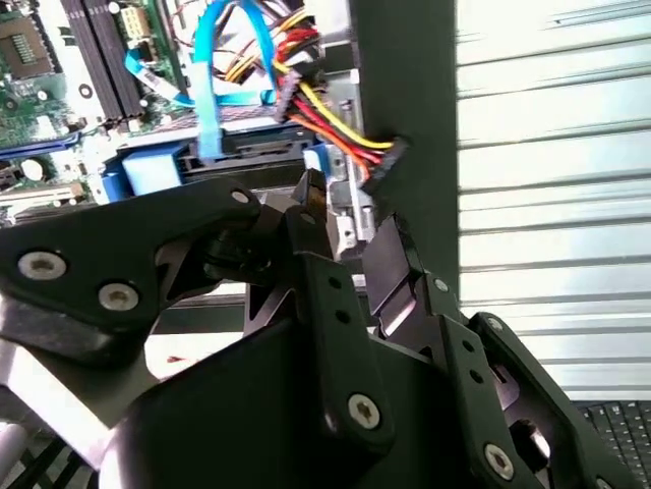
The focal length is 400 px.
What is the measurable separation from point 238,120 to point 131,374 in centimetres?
15.3

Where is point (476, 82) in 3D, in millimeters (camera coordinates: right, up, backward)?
(116, 122, -305)

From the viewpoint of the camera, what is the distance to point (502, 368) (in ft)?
0.350

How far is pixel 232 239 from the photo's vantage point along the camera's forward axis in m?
0.103

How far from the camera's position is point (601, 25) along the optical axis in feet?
0.909

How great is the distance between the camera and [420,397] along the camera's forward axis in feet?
0.268

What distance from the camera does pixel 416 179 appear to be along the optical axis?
16.5 cm

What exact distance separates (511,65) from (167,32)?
0.851 feet

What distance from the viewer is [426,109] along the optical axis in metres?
0.152

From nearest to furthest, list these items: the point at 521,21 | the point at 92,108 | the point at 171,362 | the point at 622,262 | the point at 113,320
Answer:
the point at 113,320 < the point at 521,21 < the point at 92,108 < the point at 622,262 < the point at 171,362

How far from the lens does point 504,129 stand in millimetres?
319

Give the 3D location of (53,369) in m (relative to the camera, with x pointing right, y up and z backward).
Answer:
(-0.042, -0.020, -0.062)

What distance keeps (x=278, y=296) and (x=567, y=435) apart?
0.235ft

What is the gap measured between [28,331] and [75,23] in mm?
324

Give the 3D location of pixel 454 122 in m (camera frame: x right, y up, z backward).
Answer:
(0.049, 0.046, -0.153)

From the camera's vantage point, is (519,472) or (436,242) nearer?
(519,472)

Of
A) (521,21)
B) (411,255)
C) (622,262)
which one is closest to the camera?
(411,255)

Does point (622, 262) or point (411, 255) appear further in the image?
point (622, 262)

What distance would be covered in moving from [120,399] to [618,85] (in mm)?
367

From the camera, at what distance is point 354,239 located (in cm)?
19.9

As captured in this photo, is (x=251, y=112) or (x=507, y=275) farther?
(x=507, y=275)

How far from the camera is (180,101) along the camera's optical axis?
272 mm

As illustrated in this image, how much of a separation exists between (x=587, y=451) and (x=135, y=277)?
96mm
